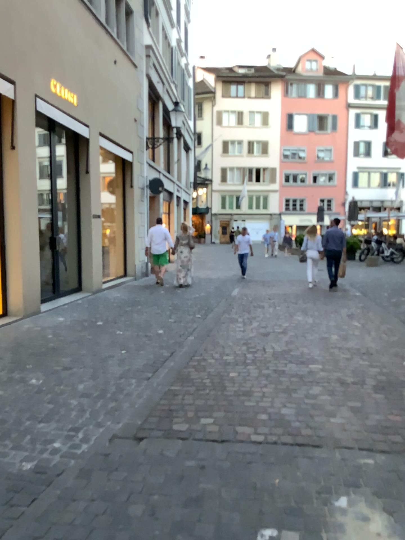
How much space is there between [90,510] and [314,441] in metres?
1.42

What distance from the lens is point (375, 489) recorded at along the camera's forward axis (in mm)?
2271

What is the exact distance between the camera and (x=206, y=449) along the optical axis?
273 cm

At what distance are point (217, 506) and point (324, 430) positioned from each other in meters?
1.12

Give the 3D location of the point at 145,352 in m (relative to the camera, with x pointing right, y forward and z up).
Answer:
(-0.61, 4.88, -0.97)

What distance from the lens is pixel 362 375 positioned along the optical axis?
4.07 metres

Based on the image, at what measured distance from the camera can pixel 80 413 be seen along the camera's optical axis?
3.33 meters

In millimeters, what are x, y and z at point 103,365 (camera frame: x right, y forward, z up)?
(-984, 4461, -1010)

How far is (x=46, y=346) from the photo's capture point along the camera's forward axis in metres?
4.93

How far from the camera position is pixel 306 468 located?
8.14 ft

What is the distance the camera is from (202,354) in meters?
4.79

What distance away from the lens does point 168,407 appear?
343 centimetres

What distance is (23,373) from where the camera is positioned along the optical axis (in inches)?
162

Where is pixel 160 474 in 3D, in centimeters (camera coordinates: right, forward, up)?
(-23, 245, -116)

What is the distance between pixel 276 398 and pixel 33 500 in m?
1.95
